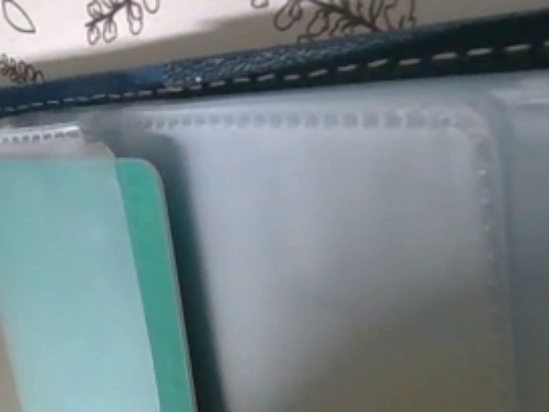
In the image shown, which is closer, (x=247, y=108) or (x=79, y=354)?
(x=247, y=108)

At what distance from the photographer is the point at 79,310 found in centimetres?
9.7

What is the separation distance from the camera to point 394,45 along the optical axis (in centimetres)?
7.5

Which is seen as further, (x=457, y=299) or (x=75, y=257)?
(x=75, y=257)

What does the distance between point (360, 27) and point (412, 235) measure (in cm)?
2.2

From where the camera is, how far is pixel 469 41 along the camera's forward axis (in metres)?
0.071

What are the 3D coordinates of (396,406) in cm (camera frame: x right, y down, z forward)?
(1.2, 1.9, 7.6)

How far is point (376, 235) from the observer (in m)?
0.073

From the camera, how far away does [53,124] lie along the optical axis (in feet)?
0.314

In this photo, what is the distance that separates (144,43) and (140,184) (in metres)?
0.020

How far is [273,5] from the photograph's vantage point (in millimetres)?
83

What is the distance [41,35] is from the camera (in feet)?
0.343

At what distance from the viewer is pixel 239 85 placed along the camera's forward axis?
83mm

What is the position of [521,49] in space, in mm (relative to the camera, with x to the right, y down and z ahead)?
(20, -13, 68)

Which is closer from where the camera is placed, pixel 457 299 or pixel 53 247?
pixel 457 299

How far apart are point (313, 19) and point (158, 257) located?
0.098ft

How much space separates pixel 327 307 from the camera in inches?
3.08

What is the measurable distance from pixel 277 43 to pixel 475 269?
0.105 ft

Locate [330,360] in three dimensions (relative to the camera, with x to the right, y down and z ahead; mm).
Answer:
(5, 16, 80)

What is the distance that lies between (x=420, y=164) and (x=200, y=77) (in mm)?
29

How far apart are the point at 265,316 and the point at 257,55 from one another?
0.028 m
